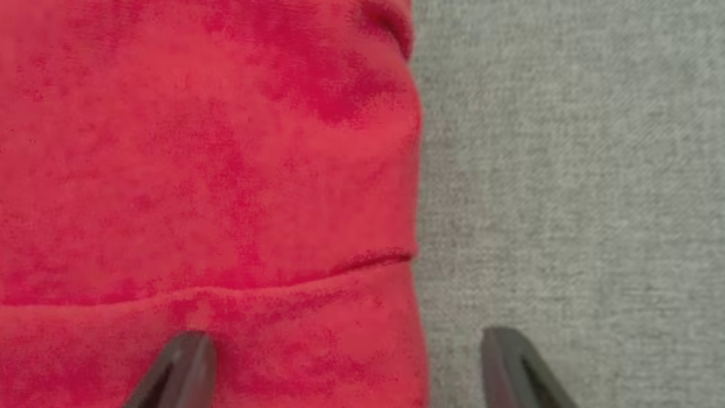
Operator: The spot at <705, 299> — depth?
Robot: Looks like 12.1 centimeters.
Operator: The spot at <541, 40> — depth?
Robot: Looks like 14.8 centimeters.
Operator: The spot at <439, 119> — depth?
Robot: Looks like 14.2 centimeters.
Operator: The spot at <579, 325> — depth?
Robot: Looks like 12.1 centimeters.
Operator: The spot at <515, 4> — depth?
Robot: Looks like 15.3 centimeters.
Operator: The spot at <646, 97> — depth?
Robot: Looks like 14.0 centimeters.
